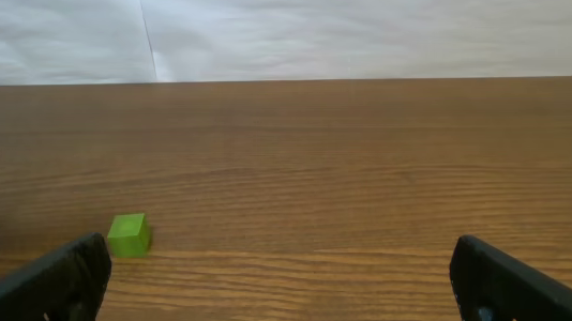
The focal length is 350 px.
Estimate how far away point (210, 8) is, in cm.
57.1
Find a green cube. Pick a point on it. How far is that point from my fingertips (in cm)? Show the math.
Where the fingertips would meet: at (279, 253), depth ≈ 9.9 cm
Green cube: at (130, 235), depth ≈ 29.5 cm
Ahead = object depth - fingertip depth = 29.5 - 9.9 = 19.6 cm
Right of the fingertips ≈ -12.5 cm
Down from the fingertips ≈ 4.5 cm
Straight-line distance = √(ahead² + right² + down²) = √(19.6² + (-12.5)² + 4.5²) = 23.7 cm
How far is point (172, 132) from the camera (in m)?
0.495
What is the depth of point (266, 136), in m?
0.476
